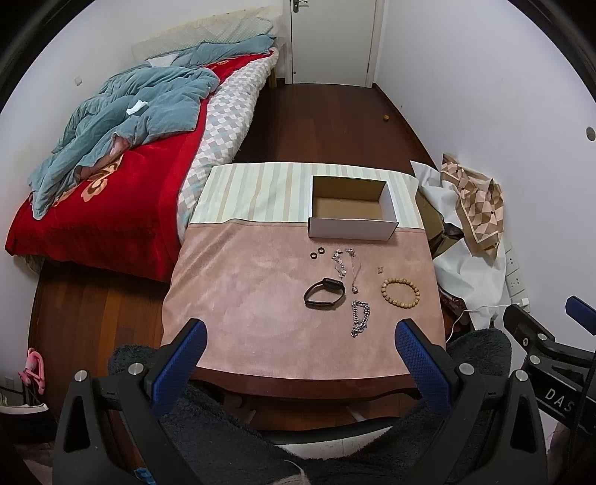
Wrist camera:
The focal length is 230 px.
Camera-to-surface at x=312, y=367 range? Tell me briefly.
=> It's about 14.3 inches away.
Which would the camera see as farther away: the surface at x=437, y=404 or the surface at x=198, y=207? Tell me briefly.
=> The surface at x=198, y=207 sits farther back.
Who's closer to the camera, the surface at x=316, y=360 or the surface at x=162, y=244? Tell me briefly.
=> The surface at x=316, y=360 is the nearer one.
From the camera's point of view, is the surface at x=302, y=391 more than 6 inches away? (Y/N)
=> Y
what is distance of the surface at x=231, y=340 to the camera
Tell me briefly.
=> Depth: 15.1 inches.
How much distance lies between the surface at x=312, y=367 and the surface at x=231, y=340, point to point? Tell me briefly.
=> The distance is about 6.1 inches.
